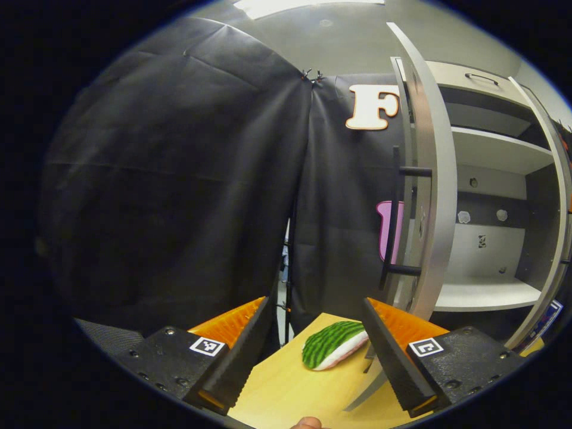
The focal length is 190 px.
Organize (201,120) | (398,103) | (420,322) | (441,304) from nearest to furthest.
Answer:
(420,322), (441,304), (201,120), (398,103)

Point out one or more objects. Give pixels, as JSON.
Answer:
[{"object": "wooden table", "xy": [283, 387]}, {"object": "cabinet", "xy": [438, 183]}]

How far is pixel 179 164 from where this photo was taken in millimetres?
396

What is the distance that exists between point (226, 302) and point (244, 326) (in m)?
0.500

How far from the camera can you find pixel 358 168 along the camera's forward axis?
687 mm

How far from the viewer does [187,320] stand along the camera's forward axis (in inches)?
16.19

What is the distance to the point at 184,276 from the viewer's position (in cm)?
42.2

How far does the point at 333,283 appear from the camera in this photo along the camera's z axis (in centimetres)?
72.5

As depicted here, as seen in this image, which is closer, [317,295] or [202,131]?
[202,131]

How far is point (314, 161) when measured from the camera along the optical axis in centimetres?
75.7

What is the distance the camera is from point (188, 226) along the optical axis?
0.436m

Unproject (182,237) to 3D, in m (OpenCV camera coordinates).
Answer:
(-0.262, 0.062, 0.422)

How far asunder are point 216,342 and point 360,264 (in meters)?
0.696

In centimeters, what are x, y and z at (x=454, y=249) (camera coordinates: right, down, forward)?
(51.2, 12.6, 40.7)

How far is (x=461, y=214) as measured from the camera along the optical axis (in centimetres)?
40.0

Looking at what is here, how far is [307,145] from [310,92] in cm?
37.6

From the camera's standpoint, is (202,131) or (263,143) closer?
(202,131)

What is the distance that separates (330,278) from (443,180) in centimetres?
71.7
